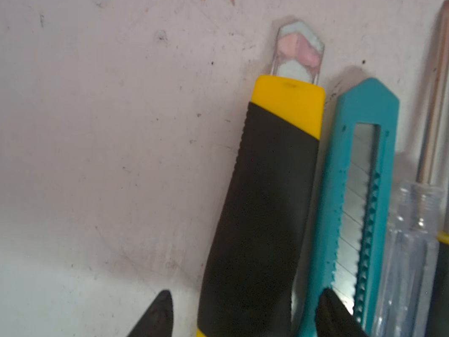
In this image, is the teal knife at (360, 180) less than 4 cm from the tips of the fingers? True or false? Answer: false
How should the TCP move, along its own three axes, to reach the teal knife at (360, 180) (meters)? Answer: You'd move 0.052 m right, 0.022 m up and 0.040 m forward.
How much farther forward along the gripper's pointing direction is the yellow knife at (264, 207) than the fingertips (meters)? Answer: About 0.028 m, forward only.
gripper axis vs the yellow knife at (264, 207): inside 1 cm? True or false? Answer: false
